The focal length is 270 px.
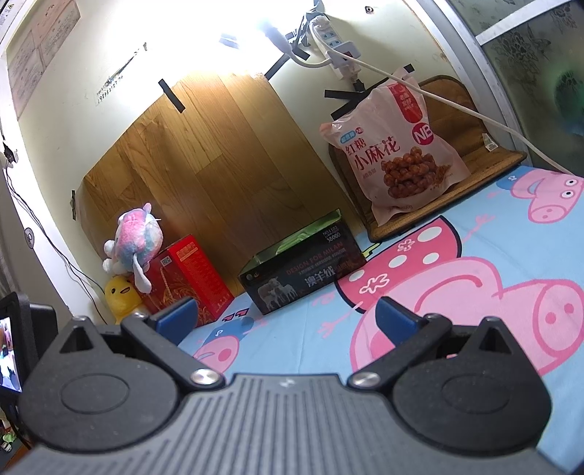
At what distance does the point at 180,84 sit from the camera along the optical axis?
55.5 cm

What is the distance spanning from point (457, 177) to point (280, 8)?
532mm

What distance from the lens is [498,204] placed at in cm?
29.1

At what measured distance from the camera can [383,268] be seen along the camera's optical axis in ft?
1.18

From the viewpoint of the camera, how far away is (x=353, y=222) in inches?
23.36

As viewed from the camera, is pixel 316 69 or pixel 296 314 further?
pixel 316 69

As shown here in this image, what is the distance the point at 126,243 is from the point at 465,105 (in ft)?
2.76

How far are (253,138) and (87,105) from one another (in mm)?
566

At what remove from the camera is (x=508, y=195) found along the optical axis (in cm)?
28.9

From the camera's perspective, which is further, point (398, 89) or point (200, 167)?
point (200, 167)

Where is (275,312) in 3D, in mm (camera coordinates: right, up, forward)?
(-16, -131, 440)

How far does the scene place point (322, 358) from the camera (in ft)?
0.88

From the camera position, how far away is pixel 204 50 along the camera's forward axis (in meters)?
0.53

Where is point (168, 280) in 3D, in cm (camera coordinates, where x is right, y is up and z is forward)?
(-26.4, -10.8, 57.1)

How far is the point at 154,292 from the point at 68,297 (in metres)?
0.43

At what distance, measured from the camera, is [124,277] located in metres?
0.63

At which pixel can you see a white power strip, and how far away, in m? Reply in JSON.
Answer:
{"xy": [338, 40], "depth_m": 0.452}

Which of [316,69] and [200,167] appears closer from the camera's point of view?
[316,69]
